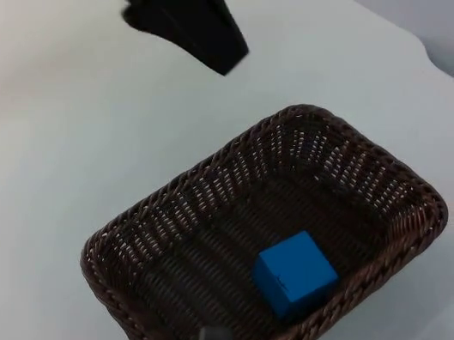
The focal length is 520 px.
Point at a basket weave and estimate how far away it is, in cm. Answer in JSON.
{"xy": [166, 266], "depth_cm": 53.6}
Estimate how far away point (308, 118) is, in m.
0.56
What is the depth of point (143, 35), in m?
0.75
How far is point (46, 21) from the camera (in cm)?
77.7
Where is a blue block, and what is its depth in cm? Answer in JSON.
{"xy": [293, 274], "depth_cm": 45.8}
